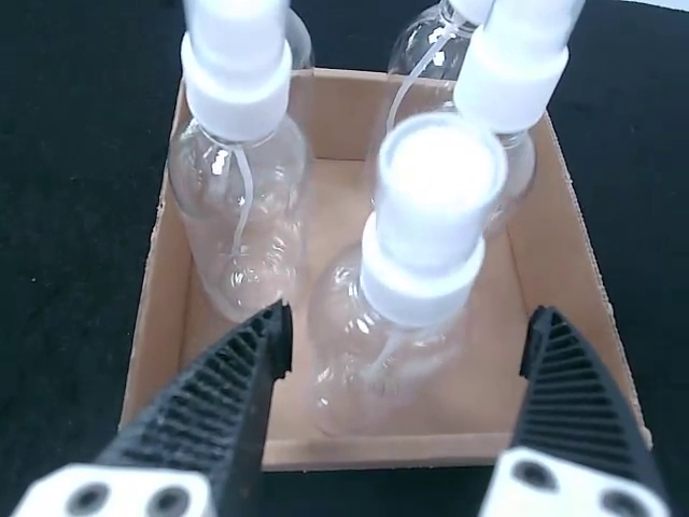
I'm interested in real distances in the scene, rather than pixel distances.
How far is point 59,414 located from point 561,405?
0.576 feet

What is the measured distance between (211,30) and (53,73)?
9.03 inches

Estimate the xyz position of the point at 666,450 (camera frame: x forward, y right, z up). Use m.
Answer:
(0.197, 0.133, -0.080)

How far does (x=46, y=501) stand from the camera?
70mm

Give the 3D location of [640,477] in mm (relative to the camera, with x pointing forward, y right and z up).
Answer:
(71, 44, -33)

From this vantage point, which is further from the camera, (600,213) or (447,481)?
(600,213)

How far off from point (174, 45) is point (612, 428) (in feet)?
0.944

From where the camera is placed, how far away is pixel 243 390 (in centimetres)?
9.9

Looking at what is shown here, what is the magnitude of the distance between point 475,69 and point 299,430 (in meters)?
0.142

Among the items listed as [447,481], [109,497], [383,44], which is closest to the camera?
[109,497]

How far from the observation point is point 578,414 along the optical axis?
8.5 centimetres

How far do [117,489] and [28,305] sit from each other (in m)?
0.161

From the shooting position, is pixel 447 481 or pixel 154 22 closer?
pixel 447 481

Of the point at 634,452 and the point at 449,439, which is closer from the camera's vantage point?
the point at 634,452

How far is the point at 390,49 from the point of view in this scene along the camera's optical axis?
0.305m

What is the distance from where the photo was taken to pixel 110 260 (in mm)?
216

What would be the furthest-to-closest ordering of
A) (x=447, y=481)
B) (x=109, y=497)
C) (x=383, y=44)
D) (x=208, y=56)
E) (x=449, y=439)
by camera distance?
(x=383, y=44)
(x=447, y=481)
(x=449, y=439)
(x=208, y=56)
(x=109, y=497)

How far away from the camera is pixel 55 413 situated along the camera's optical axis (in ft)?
0.601

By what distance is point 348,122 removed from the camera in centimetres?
23.5

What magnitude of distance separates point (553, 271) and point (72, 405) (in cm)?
19.5

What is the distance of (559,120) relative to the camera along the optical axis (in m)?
0.279

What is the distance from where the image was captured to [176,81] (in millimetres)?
271

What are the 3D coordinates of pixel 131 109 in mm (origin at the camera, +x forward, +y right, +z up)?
(258, -109, 75)
